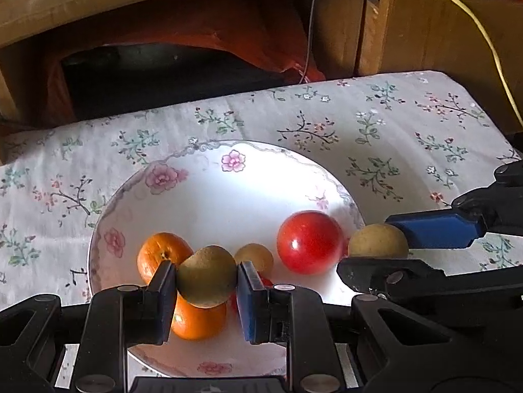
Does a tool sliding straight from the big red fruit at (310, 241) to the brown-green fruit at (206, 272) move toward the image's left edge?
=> yes
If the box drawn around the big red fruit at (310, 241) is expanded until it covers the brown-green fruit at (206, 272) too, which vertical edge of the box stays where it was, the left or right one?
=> right
